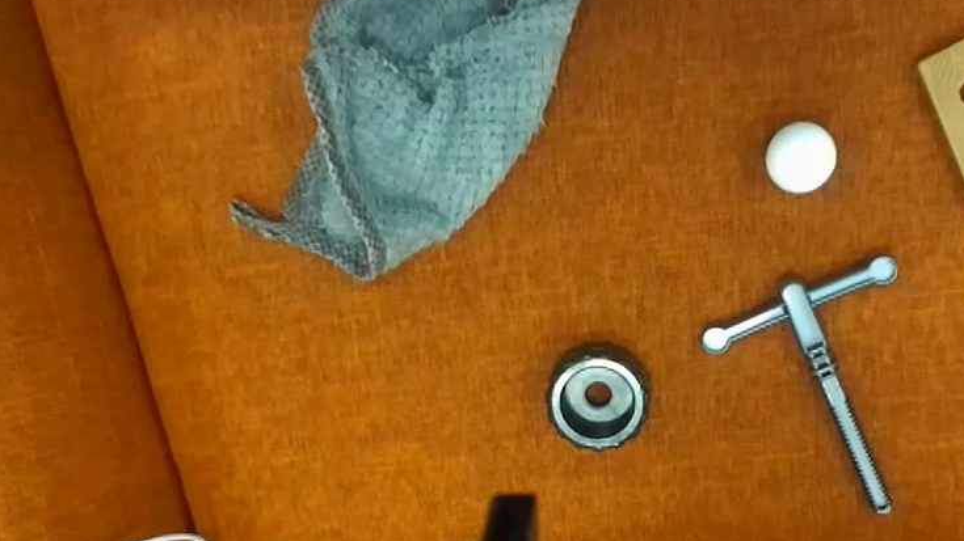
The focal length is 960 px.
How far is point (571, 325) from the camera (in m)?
0.555
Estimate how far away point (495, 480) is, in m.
0.583
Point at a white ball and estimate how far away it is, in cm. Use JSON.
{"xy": [802, 146], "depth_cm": 49.8}
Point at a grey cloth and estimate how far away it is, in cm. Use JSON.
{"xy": [441, 28], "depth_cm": 50.7}
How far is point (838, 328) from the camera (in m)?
0.550
